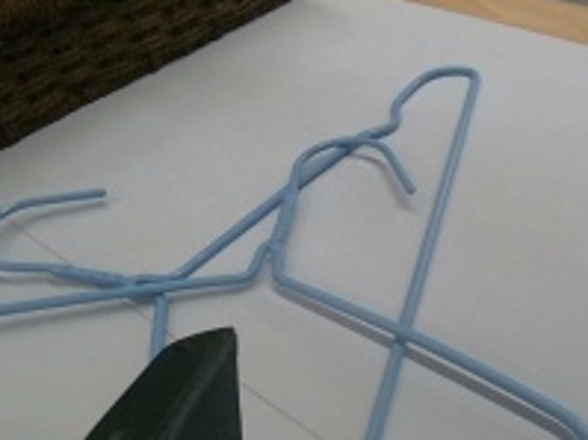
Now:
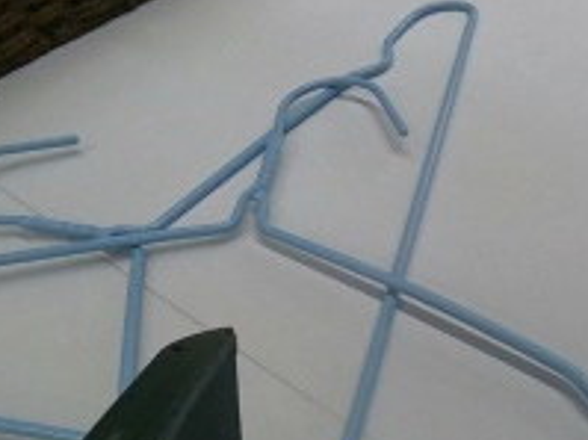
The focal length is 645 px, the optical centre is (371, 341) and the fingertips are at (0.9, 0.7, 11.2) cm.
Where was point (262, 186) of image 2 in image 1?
[277, 239]
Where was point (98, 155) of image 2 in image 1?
[124, 207]
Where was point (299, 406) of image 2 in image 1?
out of view
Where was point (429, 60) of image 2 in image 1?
[435, 122]
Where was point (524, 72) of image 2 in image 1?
[523, 134]
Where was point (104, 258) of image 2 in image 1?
[130, 305]
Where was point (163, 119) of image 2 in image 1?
[185, 174]
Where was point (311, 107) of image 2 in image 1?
[324, 165]
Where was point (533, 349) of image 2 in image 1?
[532, 396]
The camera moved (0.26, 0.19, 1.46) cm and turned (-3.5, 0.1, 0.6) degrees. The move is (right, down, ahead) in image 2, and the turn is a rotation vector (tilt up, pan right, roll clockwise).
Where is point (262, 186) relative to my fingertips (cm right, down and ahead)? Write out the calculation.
Same point in image 1: (277, 239)
Lens distortion: small
With the camera's turn undone = (277, 239) rotated by (3.5, -0.1, -0.6) degrees = (273, 199)
Disparity in y = 199 - 186 = 13 px
Pixels from centre = 199 - 341 = -142 px
Depth = (focal length * move down - pixels from centre * move ahead) / disparity = (645 * 0.19 - (-142) * 1.46) / 13 = (122.55 - (-207.32)) / 13 = 329.87 / 13 = 25.4 cm
Right of the camera = (x - centre x) * depth / focal length = (262 - 371) * 25.4 / 645 = -4.3 cm
Down from the camera = (y - centre y) * depth / focal length = (186 - 341) * 25.4 / 645 = -6.1 cm
Offset = (right, down, depth) - fingertips = (-4.3, -6.1, 25.4) - (0.9, 0.7, 11.2) = (-5.2, -6.8, 14.2) cm
Between the fingers? no
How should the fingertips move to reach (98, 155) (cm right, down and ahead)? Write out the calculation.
Same point in image 1: (124, 207)
Lens distortion: small
With the camera's turn undone = (124, 207) rotated by (3.5, -0.1, -0.6) degrees = (117, 168)
Disparity in x = 117 - 98 = 19 px
Pixels from centre = 117 - 371 = -254 px
Depth = (focal length * move right - pixels from centre * move ahead) / disparity = (645 * 0.26 - (-254) * 1.46) / 19 = (167.7 - (-370.84)) / 19 = 538.54 / 19 = 28.3 cm
Right of the camera = (x - centre x) * depth / focal length = (98 - 371) * 28.3 / 645 = -12.0 cm
Down from the camera = (y - centre y) * depth / focal length = (155 - 341) * 28.3 / 645 = -8.2 cm
Offset = (right, down, depth) - fingertips = (-12.0, -8.2, 28.3) - (0.9, 0.7, 11.2) = (-12.9, -8.9, 17.1) cm
Between the fingers? no
